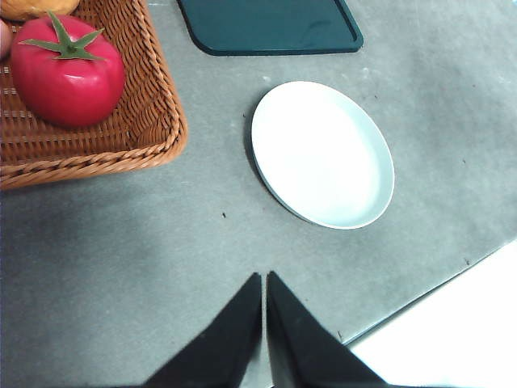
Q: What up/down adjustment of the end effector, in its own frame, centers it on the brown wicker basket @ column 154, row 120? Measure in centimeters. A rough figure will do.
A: Go 2 centimeters up.
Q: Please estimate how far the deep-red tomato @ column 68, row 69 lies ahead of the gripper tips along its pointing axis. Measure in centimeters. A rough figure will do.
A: 16 centimeters along the approach axis.
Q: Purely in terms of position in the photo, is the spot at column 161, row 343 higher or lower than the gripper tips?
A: The spot at column 161, row 343 is lower in the photo.
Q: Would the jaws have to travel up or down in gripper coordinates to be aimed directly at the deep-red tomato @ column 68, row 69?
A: Shift up.
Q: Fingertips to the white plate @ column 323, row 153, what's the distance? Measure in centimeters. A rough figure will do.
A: 33 centimeters.
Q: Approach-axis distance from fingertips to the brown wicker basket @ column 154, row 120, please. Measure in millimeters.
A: 207 millimeters.
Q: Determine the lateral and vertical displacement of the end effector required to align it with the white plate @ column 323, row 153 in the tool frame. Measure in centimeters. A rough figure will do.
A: Shift 7 centimeters to the right and 4 centimeters down.
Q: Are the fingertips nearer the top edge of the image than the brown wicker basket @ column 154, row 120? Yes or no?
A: No.
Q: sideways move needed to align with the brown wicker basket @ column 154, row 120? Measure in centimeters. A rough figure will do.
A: Something like 9 centimeters to the left.
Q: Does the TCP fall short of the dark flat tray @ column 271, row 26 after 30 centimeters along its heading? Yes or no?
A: yes
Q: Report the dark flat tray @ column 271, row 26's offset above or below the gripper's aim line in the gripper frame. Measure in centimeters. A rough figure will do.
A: You'd move 11 centimeters up.
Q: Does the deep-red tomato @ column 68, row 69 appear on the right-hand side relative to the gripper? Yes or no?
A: no
